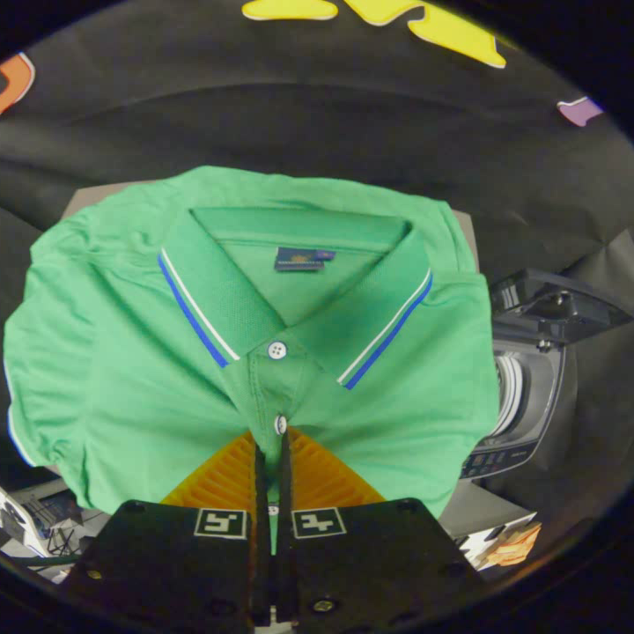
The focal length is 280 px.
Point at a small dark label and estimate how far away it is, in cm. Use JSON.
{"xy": [304, 258], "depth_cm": 15.6}
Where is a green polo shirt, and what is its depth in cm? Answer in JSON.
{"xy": [128, 370], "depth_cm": 15.1}
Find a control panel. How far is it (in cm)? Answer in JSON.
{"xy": [493, 460], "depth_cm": 35.7}
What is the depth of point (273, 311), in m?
0.154
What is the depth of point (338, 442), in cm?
13.5
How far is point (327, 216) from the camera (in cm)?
16.3
